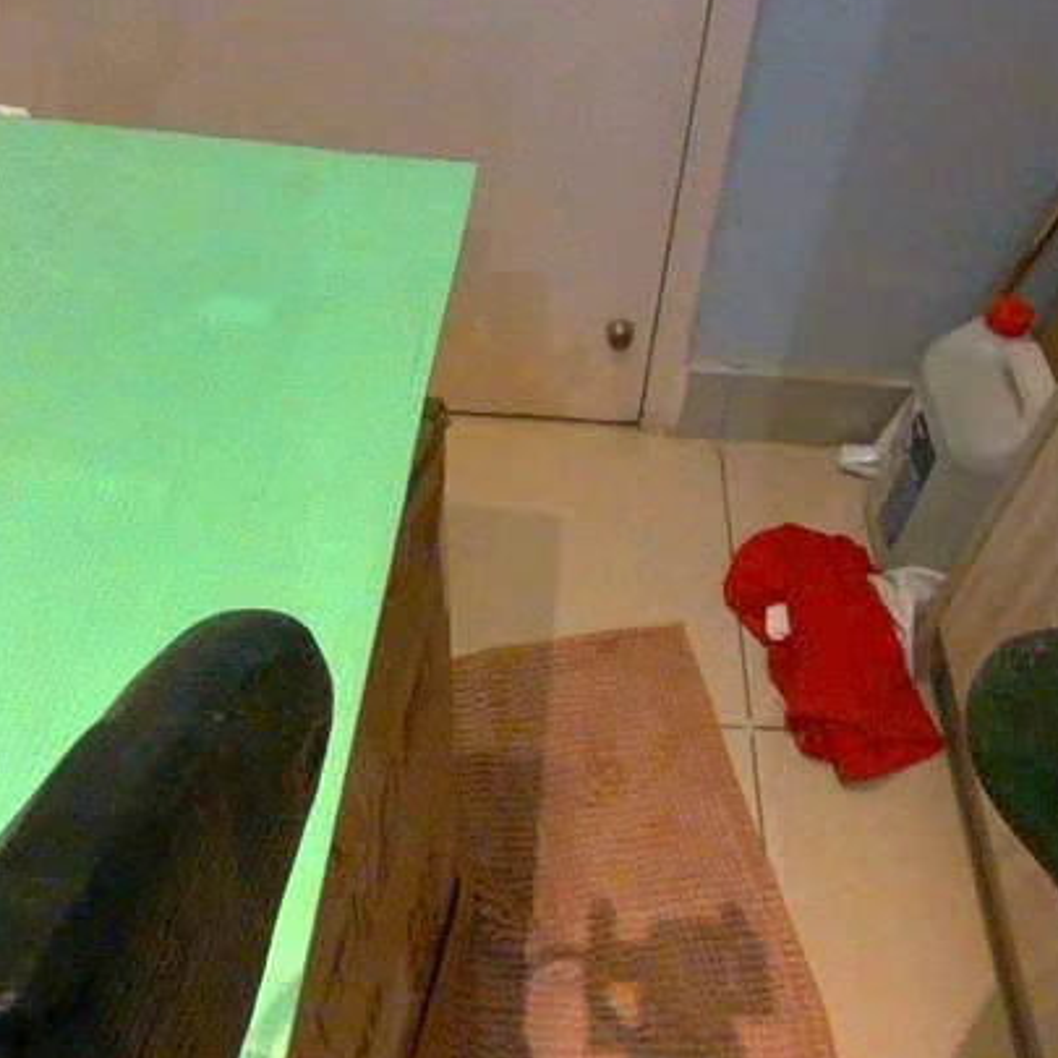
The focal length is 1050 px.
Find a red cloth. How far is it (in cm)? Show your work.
Location: (855, 709)
Edge pixels: (771, 527), (892, 768)
Size in pixels = sqrt((892 - 771)^2 + (768 - 527)^2) = 270 px
Physical size ≈ 25.2 cm
Distance from the camera = focal length * physical size / size in pixels = 1050 * 25.2 / 270 = 98.0 cm
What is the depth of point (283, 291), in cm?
41.3
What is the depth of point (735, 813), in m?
0.885
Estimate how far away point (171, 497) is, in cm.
33.5
